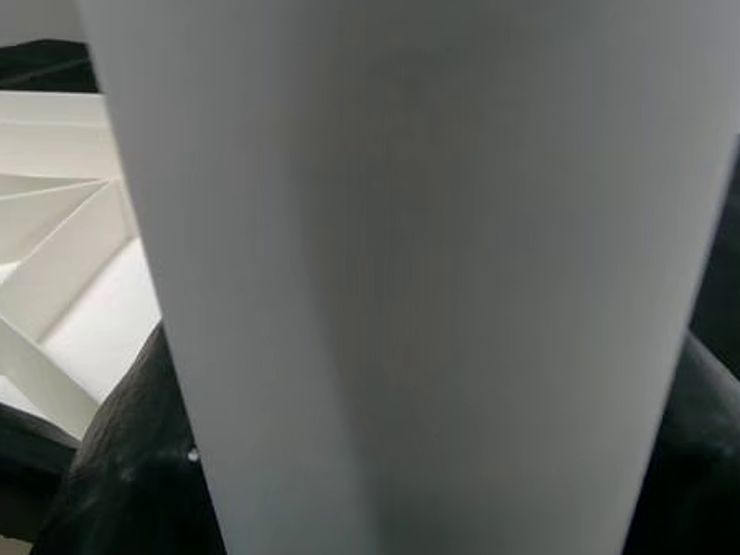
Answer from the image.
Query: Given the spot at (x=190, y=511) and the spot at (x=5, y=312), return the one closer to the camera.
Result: The spot at (x=190, y=511)
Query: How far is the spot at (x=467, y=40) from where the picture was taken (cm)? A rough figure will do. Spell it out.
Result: Five centimetres
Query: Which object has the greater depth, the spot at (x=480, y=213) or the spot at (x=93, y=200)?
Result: The spot at (x=93, y=200)
